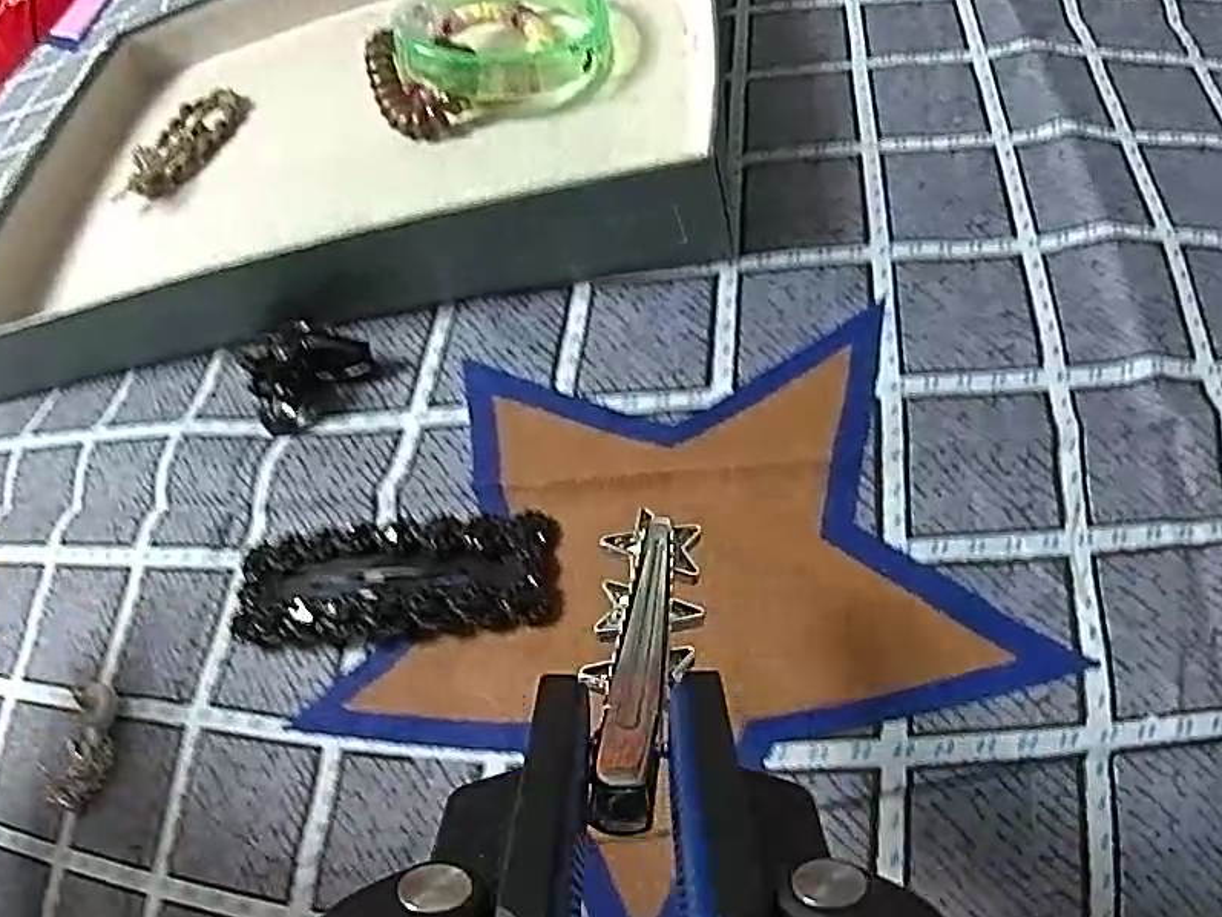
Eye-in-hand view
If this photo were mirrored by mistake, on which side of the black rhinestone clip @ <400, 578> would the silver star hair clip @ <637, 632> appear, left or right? left
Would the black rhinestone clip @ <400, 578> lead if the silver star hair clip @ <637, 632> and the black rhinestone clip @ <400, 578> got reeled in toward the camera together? no
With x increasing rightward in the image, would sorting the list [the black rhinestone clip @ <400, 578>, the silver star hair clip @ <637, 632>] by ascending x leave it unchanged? yes
